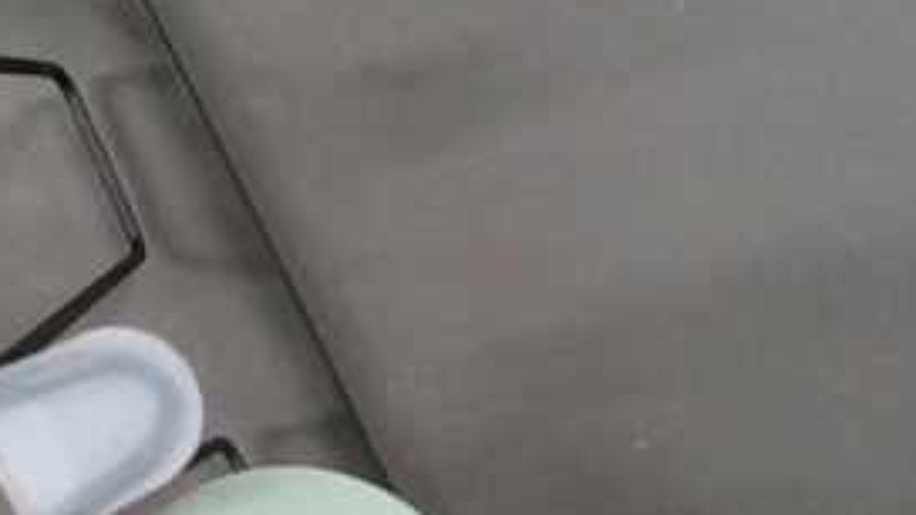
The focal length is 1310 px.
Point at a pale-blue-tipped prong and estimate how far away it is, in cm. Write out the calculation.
Position in the image: (79, 432)
Opposite edges: (54, 348), (134, 504)
Span in pixels = √((134 - 54)² + (504 - 348)²) = 175 px
Actual span ≈ 1.9 cm
Distance = focal length · actual span / span in pixels = 1310 · 1.9 / 175 = 14.2 cm
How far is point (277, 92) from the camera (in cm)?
28.2
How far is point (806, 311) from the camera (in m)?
0.29
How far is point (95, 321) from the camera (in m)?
0.29
